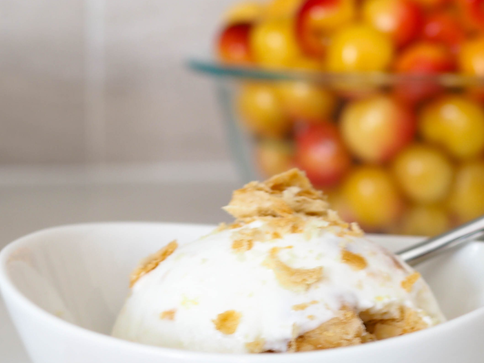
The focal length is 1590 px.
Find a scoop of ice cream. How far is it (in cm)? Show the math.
Position in the image: (276, 280)
Endpoints: (131, 290), (418, 274)
Apparent size = sqrt((418 - 131)^2 + (290 - 274)^2) = 287 px
Actual size: about 6.4 cm
Distance = focal length * actual size / apparent size = 1590 * 6.4 / 287 = 35.5 cm
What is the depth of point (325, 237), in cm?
36.2
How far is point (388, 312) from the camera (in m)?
0.355
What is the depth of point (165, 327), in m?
0.356
